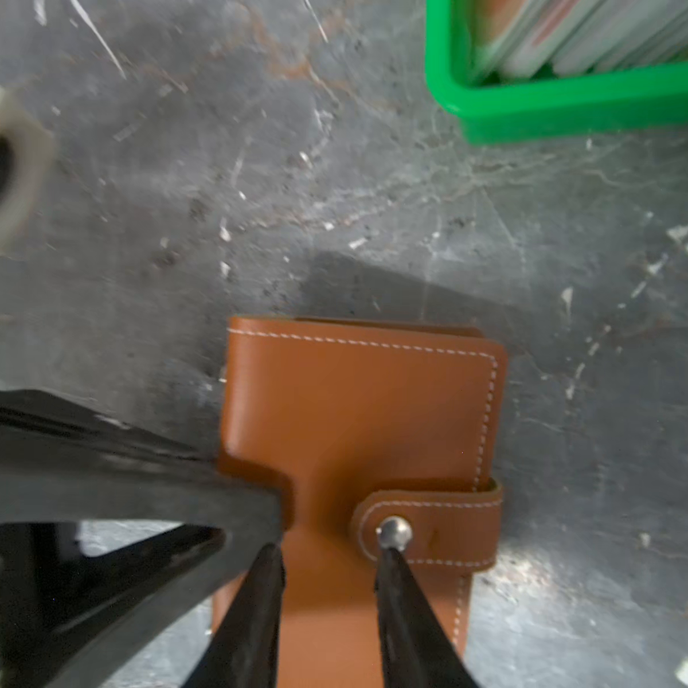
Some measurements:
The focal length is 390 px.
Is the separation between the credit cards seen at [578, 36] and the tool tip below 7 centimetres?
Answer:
No.
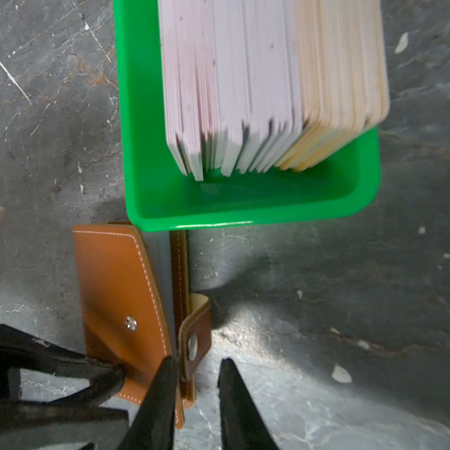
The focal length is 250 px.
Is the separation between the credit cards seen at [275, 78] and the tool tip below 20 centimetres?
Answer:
Yes.
